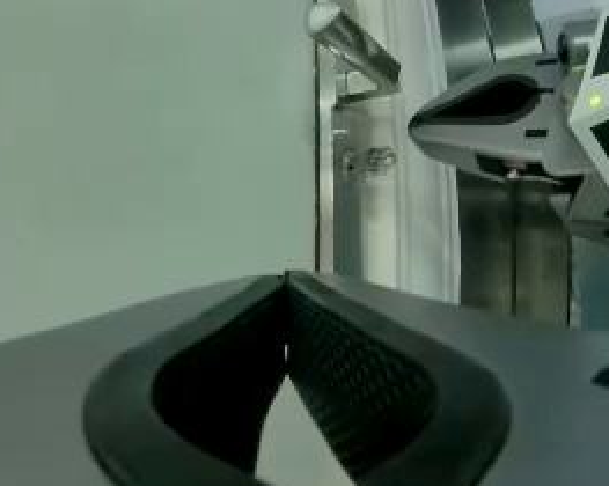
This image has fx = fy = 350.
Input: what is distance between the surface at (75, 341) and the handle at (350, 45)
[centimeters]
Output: My estimate is 20.1 cm.
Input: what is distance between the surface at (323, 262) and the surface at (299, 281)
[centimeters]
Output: My estimate is 18.1 cm.
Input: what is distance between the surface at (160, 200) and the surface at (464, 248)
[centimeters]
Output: My estimate is 54.3 cm.
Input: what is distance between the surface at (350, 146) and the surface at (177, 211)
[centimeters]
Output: My estimate is 17.8 cm.
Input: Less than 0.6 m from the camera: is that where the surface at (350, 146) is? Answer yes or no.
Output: Yes
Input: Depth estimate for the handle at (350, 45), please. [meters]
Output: It's about 0.189 m away.
